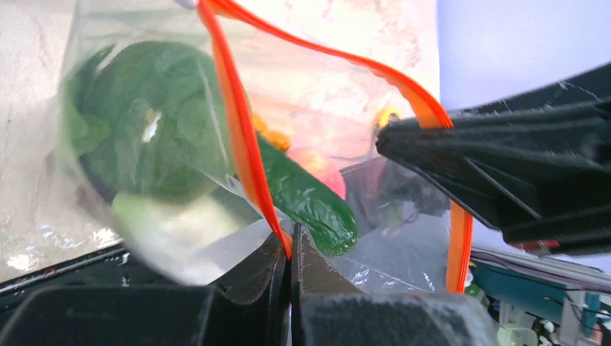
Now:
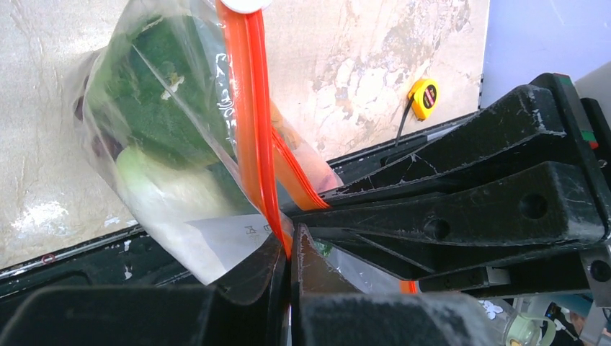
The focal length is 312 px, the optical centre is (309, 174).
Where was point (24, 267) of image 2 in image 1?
[27, 281]
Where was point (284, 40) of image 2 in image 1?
[263, 76]
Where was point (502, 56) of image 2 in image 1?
[454, 88]
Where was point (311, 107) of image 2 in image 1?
[289, 132]
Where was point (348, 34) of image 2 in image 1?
[318, 70]
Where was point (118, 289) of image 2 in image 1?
on the gripper
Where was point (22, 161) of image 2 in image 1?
[36, 178]
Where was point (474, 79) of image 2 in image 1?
hidden
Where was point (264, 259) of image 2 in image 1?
on the gripper
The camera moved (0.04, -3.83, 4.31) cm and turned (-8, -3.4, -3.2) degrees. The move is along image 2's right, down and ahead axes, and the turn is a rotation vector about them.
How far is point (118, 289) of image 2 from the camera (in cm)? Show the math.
Same point in image 1: it moves with the camera, so can't triangulate
Depth by eye ≈ 3.2 cm
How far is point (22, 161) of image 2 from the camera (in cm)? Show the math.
Same point in image 1: (36, 178)
Lens distortion: small
Without the rotation = (36, 178) rotated by (8, 3.4, 3.2) degrees = (66, 121)
Shift in x = 66 − 22 = 44 px
Pixels from centre = 66 − 309 = -243 px
Depth = (focal length × move right − pixels from centre × move ahead) / shift = (312 × 0.04 − (-243) × 4.31) / 44 = (12.48 − (-1047.33)) / 44 = 1059.81 / 44 = 24.1 cm
